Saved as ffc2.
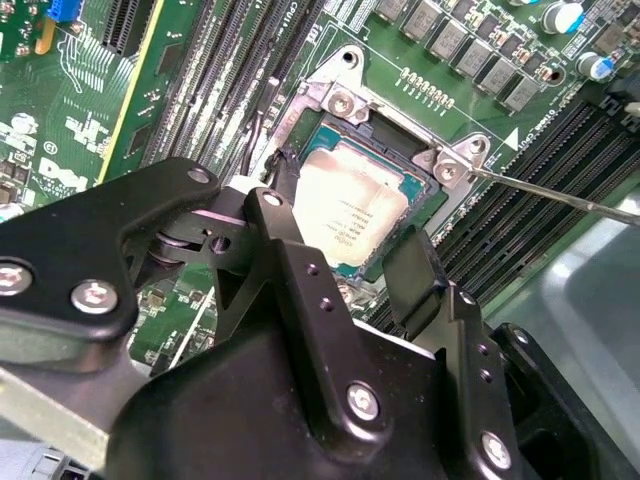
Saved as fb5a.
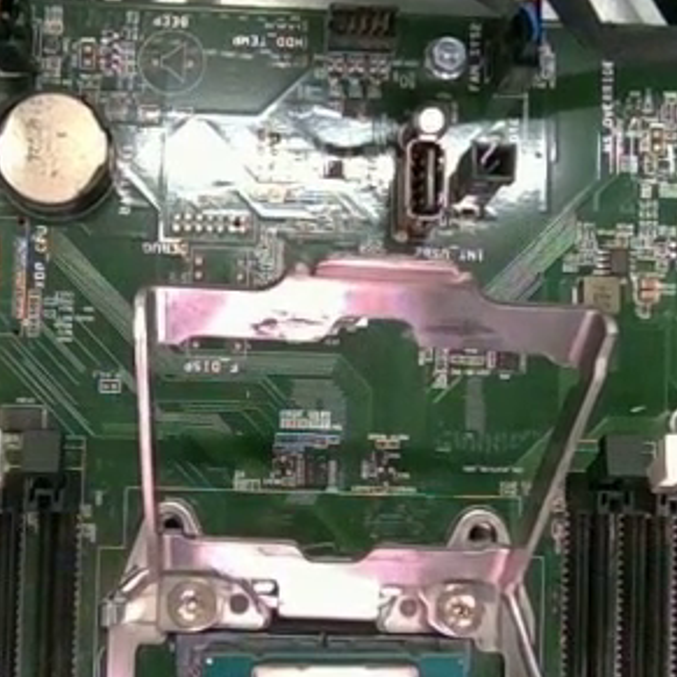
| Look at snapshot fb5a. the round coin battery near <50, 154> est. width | 1 inch. |
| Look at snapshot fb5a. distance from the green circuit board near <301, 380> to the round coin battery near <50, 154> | 2 inches. |
